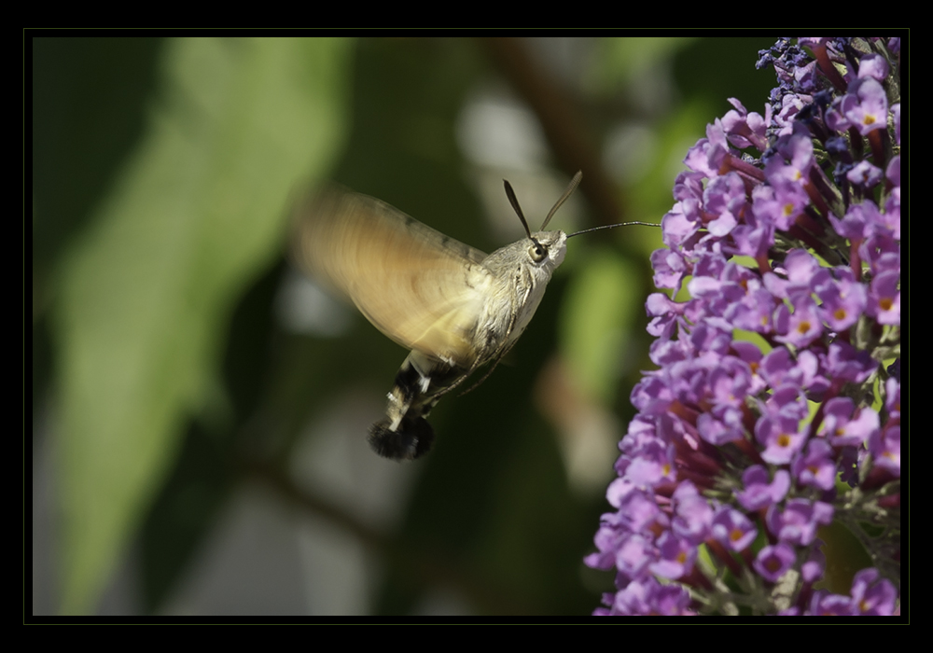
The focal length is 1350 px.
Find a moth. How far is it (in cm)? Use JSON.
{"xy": [425, 296], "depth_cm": 18.2}
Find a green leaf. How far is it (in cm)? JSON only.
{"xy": [176, 272], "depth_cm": 19.0}
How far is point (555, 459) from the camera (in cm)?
24.2
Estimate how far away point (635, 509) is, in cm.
14.1
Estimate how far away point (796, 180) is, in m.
0.144
